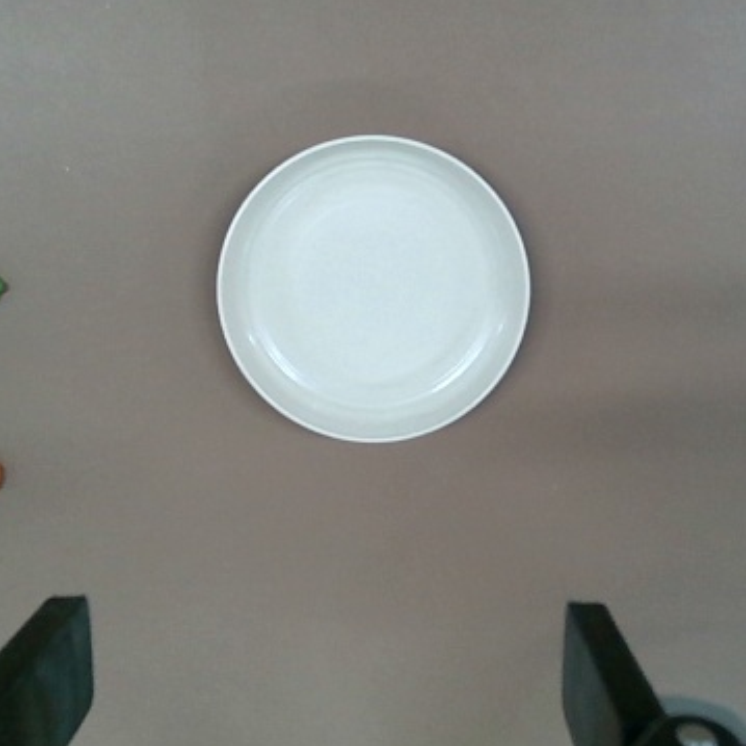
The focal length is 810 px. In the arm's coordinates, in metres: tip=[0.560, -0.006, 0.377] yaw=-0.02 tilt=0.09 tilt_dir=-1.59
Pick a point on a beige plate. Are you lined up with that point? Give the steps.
Beige plate: at (373, 289)
Spot straight below the gripper: (365, 301)
Gap right in the picture ≈ 0.005 m
Gap up in the picture ≈ 0.007 m
Picture right, in the arm's axes = (cos(yaw), sin(yaw)) = (cos(-0.02), sin(-0.02)) = (1.000, -0.020)
Picture up, in the arm's axes = (-sin(yaw), cos(yaw)) = (0.020, 1.000)
Move = gap right · picture right + gap up · picture up = 0.005 · (1.000, -0.020) + 0.007 · (0.020, 1.000) = (0.005, 0.007) m
New position = tip + move = (0.560, -0.006) + (0.005, 0.007) = (0.565, 0.001) m
Distance to move = √(0.005² + 0.007²) = 0.009 m
Lined up (within 0.02 m)? 0.009 < 0.02, so yes
